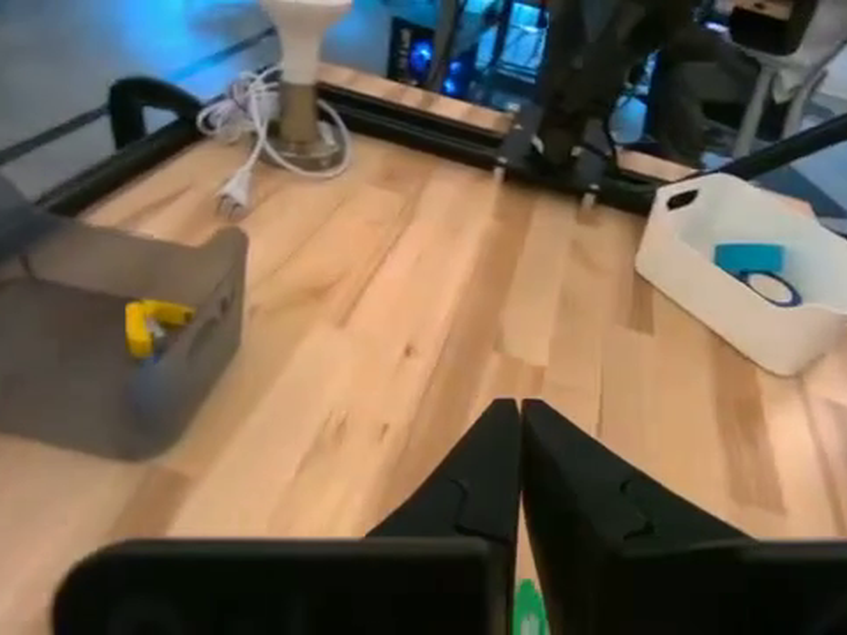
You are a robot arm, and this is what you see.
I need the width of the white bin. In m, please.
0.187 m
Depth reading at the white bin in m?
0.596 m
